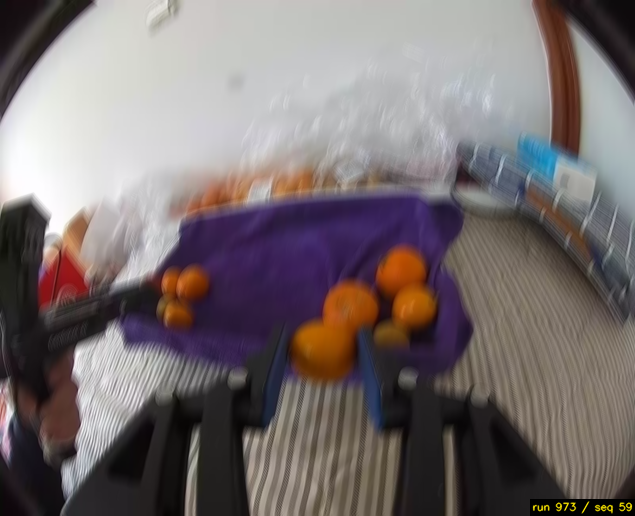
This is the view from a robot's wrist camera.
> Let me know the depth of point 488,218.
26.3 centimeters
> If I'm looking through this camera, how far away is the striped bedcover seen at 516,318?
16.0 centimeters
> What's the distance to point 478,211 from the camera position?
24.0 centimeters
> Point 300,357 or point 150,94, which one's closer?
point 300,357
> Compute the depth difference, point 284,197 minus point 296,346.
22.6 centimeters
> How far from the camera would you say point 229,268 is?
28.9 centimeters
